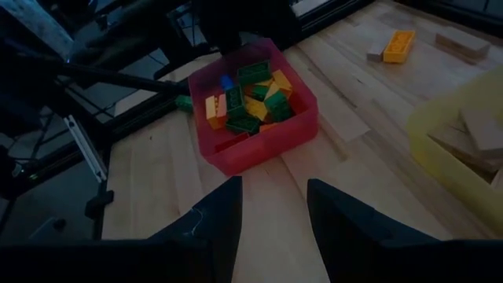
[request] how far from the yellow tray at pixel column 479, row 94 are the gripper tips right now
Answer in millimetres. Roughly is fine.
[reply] 336
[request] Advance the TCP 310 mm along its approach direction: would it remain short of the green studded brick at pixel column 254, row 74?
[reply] yes
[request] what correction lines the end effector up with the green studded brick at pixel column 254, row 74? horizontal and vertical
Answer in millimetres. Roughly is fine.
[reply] left 11, up 8
